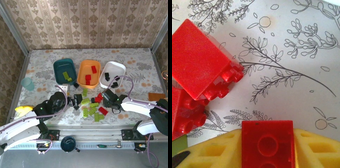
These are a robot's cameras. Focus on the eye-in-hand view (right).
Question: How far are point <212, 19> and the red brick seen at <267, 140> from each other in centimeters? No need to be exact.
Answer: 10 centimetres

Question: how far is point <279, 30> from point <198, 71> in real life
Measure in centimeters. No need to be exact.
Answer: 7 centimetres

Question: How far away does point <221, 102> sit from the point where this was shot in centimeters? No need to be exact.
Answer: 11 centimetres

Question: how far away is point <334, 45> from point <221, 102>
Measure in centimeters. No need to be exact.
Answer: 10 centimetres

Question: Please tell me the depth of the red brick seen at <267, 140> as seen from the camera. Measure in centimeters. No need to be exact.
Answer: 8 centimetres

